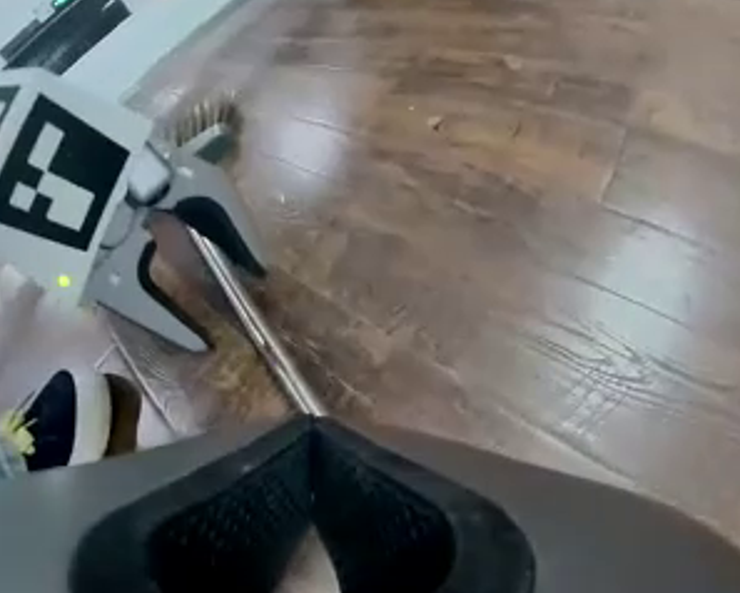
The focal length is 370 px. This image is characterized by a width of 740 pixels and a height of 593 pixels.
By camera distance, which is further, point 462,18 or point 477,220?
point 462,18

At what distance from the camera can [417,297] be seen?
0.277 meters

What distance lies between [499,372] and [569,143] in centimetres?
20.4

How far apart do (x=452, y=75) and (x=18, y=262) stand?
1.375 ft

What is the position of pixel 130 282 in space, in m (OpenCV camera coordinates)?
(-0.142, -0.005, 0.198)

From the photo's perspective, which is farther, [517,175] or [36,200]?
[517,175]

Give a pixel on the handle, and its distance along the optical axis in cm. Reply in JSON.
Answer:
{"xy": [262, 337], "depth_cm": 29.6}

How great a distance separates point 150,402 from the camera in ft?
0.993

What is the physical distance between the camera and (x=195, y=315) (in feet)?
1.081

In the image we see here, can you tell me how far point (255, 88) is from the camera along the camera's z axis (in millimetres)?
485

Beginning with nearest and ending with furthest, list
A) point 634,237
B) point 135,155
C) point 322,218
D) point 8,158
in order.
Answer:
point 8,158 < point 135,155 < point 634,237 < point 322,218

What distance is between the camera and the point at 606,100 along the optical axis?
0.296m

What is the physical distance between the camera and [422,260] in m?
0.289

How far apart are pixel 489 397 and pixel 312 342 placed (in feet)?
0.434

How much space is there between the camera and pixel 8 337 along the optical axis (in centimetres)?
41.6

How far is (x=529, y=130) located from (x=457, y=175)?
0.081 m

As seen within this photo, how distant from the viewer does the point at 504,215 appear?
283 millimetres

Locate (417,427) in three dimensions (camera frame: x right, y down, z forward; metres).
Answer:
(0.031, 0.083, 0.238)
